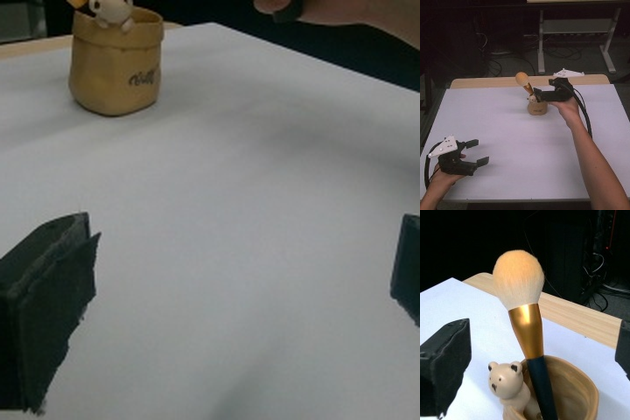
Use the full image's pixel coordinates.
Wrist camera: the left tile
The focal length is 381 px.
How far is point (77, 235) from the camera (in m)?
0.087
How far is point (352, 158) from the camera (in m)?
0.356
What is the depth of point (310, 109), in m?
0.428
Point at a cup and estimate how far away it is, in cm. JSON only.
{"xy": [114, 67], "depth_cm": 31.3}
